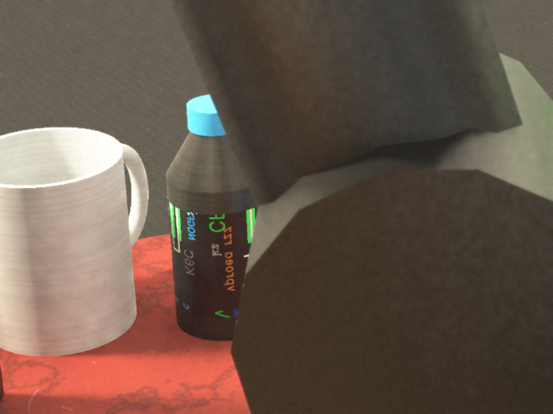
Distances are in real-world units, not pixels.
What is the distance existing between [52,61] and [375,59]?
10.690 ft

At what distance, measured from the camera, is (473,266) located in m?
0.363

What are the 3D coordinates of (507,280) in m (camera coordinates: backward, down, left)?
(-0.364, 0.019, -0.060)

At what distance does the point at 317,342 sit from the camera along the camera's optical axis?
0.375m

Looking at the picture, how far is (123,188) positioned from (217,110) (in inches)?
15.08

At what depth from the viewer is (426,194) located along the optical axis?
0.355 m

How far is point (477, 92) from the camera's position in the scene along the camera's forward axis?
378mm

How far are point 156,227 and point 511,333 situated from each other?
2.252 metres

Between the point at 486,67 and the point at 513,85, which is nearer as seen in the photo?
the point at 486,67

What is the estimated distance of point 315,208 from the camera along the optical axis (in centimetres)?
35.9

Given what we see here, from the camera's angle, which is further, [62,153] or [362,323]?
[62,153]

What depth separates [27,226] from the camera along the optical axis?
0.739 m

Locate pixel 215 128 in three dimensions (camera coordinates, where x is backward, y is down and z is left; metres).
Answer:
(-0.743, -0.042, 0.032)

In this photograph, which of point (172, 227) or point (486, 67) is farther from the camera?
point (172, 227)

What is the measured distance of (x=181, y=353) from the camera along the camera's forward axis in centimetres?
76.9

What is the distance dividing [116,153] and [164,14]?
124.88 inches

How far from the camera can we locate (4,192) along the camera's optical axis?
734 millimetres
